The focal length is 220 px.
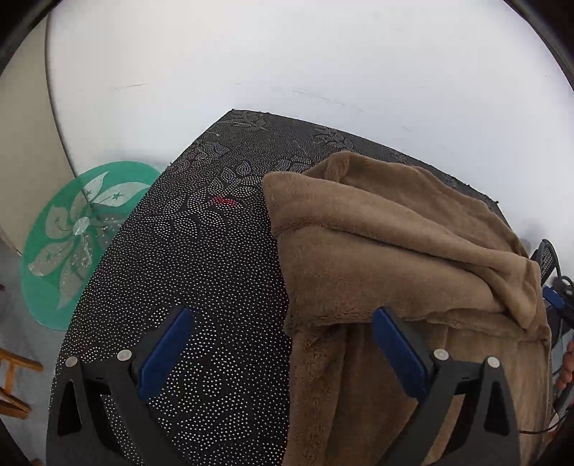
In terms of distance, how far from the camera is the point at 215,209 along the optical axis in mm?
210

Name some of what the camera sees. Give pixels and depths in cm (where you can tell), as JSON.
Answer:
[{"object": "black table", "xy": [201, 251], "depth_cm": 17.8}, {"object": "green glass disc", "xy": [72, 247]}, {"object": "brown fleece garment", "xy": [395, 258]}]

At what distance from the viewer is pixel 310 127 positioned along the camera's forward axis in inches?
15.28

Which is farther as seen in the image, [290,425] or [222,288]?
[222,288]

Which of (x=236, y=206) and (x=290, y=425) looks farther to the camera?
(x=236, y=206)

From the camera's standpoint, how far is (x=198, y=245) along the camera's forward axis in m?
0.181

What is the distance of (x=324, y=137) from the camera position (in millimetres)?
366

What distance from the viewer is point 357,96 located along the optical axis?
0.346 metres

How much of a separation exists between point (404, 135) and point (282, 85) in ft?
0.903

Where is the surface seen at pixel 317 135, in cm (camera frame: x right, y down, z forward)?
(6.4, -19.4, 36.7)

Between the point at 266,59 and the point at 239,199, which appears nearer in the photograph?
the point at 239,199

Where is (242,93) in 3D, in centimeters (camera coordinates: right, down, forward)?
(-8.3, -31.1, 38.1)

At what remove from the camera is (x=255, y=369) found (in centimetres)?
12.8

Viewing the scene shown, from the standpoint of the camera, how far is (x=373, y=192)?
0.806 ft

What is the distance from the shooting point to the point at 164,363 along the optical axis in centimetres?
6.8

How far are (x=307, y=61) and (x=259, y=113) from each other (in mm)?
151

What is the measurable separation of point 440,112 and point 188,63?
545 millimetres

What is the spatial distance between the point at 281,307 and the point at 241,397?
73 millimetres
